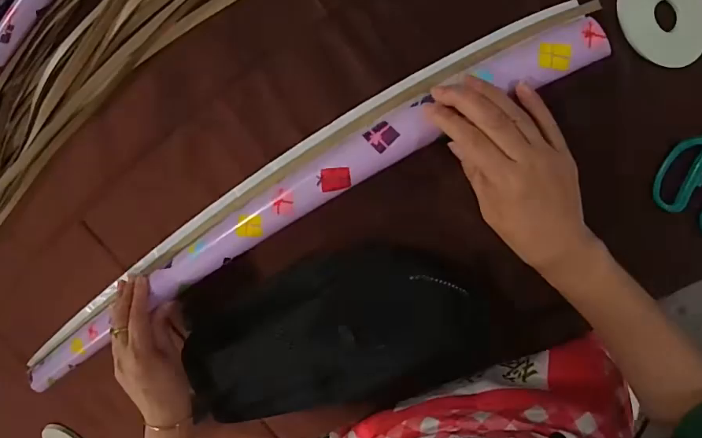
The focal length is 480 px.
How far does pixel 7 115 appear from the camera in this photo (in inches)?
14.03

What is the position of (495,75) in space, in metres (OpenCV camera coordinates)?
(0.100, -0.104, 0.319)

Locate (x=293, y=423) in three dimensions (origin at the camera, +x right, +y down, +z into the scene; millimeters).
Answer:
(-63, 226, 499)

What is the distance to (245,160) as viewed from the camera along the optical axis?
1.259 ft

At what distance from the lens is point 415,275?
380 millimetres

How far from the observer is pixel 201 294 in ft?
1.396

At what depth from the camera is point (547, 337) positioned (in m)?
0.420

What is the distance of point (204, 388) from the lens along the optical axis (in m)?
0.418

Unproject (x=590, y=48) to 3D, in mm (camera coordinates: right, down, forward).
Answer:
(166, -128, 295)

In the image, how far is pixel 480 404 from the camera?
0.385m

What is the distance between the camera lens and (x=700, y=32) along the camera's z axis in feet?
0.942

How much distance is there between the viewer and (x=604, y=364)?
0.409 metres
